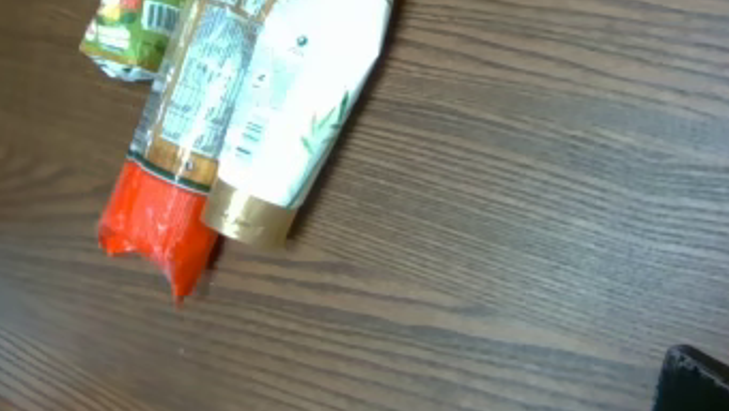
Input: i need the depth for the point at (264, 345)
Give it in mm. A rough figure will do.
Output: 399 mm
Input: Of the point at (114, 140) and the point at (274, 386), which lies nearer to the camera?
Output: the point at (274, 386)
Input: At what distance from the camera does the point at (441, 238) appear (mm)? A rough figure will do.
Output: 361 mm
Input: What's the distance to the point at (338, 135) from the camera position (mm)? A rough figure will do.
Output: 390 mm
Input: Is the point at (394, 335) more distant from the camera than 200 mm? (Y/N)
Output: Y
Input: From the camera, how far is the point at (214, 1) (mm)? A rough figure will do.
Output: 379 mm
